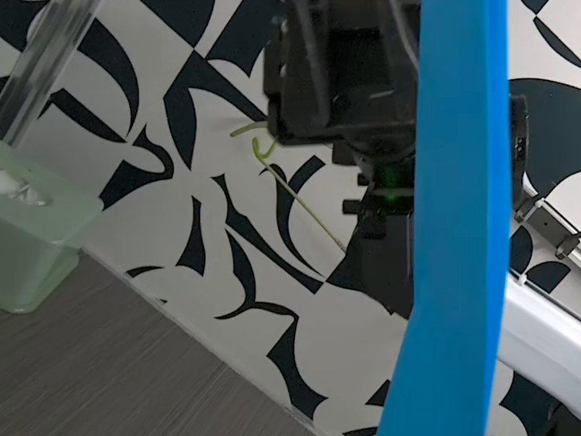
point (61, 104) camera range: 0.899 m
point (95, 214) camera range: 0.779 m
point (118, 78) camera range: 0.856 m
point (217, 357) camera range: 0.843 m
